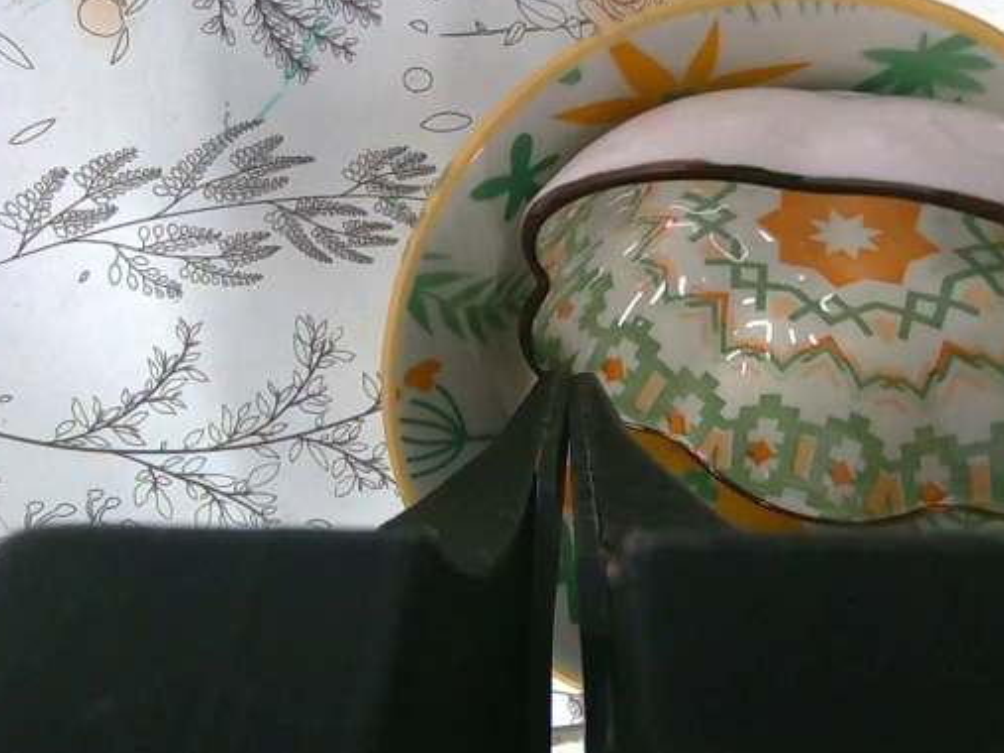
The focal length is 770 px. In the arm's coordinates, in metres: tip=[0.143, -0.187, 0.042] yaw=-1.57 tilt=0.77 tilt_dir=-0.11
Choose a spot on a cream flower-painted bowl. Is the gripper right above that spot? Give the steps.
Cream flower-painted bowl: at (808, 34)
Going straight down, the gripper lands at: (550, 364)
Offset right in the picture ≈ 0.033 m
Offset up in the picture ≈ 0.062 m
Picture right, in the arm's axes = (cos(yaw), sin(yaw)) = (cos(-1.57), sin(-1.57)) = (0.001, -1.000)
Picture up, in the arm's axes = (-sin(yaw), cos(yaw)) = (1.000, 0.001)
Move = offset right * picture right + offset up * picture up = 0.033 * (0.001, -1.000) + 0.062 * (1.000, 0.001) = (0.062, -0.033) m
Target = tip + move = (0.143, -0.187) + (0.062, -0.033) = (0.205, -0.220) m
Length of the move = sqrt(0.062^2 + (-0.033)^2) = 0.070 m
Lined up (within 0.02 m)? 0.070 >= 0.02, so no
